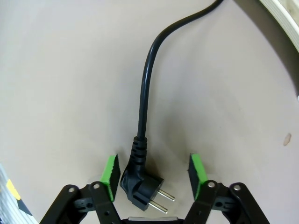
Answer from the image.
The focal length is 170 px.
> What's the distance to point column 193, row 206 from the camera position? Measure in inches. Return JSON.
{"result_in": 3.0}
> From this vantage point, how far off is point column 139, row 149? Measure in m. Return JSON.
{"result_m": 0.139}
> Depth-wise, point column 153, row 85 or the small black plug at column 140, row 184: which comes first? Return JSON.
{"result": "small black plug at column 140, row 184"}
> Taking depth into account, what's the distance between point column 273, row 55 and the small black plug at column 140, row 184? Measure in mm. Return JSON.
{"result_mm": 195}
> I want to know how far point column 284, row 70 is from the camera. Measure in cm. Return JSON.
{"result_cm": 14.5}
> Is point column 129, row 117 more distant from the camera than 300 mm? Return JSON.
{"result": false}
